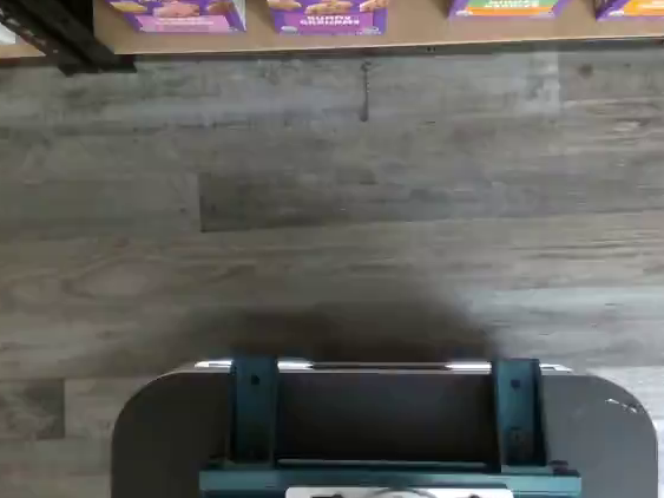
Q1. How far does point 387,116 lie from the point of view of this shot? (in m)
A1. 0.992 meters.

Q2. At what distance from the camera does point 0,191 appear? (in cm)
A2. 100.5 centimeters.

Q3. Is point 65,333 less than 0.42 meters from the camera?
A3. Nope.

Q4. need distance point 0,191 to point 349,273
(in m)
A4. 0.502 meters.

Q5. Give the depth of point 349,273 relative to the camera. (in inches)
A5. 38.8 inches.

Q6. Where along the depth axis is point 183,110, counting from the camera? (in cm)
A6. 100.1 centimeters.

